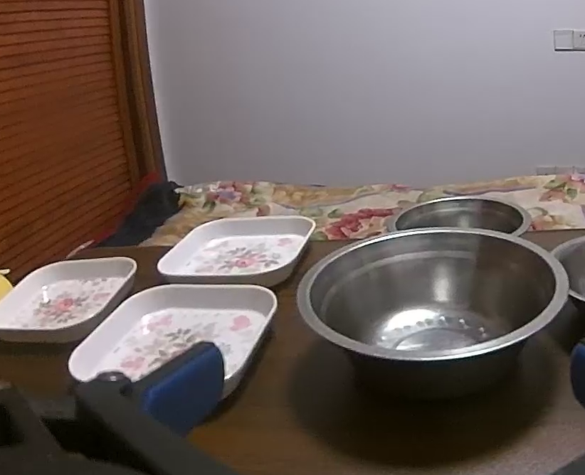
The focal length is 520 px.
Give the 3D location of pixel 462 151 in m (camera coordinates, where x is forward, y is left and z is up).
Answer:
(2.240, -0.746, 0.383)

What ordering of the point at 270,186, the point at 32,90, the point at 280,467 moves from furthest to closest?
the point at 270,186
the point at 32,90
the point at 280,467

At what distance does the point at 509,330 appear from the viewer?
35.0 cm

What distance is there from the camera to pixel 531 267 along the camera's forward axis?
1.118 feet

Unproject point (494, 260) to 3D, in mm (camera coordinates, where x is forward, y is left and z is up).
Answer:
(373, -149, -18)

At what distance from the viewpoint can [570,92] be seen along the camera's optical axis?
6.557 ft

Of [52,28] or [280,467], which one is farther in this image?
[52,28]

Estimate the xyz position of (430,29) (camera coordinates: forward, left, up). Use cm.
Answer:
(209.1, -56.9, 89.8)

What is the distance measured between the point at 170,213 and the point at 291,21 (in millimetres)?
1210

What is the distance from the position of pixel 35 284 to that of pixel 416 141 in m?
1.988

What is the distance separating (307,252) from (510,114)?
74.38 inches

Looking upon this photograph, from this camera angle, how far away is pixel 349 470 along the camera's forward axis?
0.267 metres

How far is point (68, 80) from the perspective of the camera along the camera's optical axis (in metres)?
1.275

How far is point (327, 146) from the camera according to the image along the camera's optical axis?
241.7cm

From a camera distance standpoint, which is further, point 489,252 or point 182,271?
point 182,271

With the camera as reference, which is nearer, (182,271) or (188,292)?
(188,292)

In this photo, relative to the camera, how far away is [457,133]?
221.8 centimetres

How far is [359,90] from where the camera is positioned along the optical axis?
2280 mm

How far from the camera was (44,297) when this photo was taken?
0.544 m

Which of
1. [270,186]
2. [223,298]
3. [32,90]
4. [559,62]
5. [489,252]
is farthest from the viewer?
[559,62]

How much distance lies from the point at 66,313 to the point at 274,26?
2072mm

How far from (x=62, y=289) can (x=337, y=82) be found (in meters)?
1.949

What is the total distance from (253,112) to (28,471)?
8.156 feet
